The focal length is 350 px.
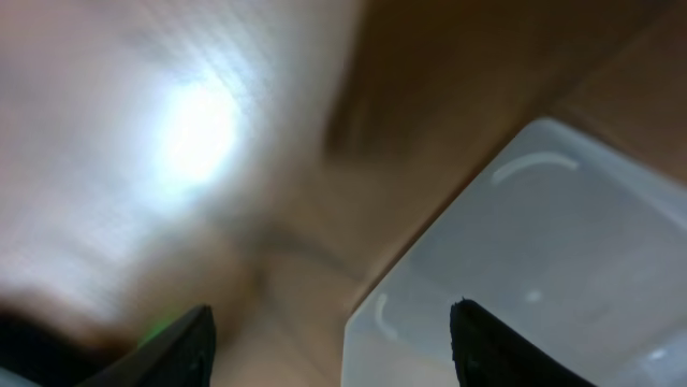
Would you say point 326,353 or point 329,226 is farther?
point 326,353

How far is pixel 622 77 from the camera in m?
0.140

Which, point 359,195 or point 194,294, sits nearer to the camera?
point 359,195

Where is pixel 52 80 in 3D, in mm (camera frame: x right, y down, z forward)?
(-118, -46, 138)

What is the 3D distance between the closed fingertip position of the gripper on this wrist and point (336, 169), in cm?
8.1

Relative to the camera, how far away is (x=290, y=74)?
0.455ft

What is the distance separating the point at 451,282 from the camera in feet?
0.667

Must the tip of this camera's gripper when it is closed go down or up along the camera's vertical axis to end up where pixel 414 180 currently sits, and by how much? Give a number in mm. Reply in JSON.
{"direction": "up", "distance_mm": 40}

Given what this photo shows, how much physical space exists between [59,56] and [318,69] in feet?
0.329

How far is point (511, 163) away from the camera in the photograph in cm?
16.1

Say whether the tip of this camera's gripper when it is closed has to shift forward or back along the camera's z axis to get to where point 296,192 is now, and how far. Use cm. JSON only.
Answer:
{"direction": "forward", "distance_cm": 7.4}

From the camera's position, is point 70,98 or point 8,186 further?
point 8,186

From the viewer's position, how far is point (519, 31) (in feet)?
0.429

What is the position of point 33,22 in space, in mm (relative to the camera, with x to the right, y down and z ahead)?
(-115, -63, 127)

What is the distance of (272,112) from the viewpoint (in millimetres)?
147

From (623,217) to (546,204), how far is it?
1.72 inches

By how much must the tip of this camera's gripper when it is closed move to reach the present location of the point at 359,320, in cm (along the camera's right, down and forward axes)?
(0.9, 4.7, 12.6)

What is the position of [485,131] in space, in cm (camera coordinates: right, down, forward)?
(6.1, -2.7, 15.3)

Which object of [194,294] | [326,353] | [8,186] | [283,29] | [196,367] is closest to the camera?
[196,367]

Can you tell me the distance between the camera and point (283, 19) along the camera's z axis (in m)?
0.128

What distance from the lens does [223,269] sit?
0.641 feet

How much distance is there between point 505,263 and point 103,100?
0.697ft

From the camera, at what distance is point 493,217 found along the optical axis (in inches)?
7.03

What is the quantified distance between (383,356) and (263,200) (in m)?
0.147

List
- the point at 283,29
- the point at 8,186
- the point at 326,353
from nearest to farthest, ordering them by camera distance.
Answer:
the point at 283,29
the point at 8,186
the point at 326,353

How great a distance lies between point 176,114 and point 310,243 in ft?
0.292

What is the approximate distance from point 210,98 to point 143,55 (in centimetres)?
2.8
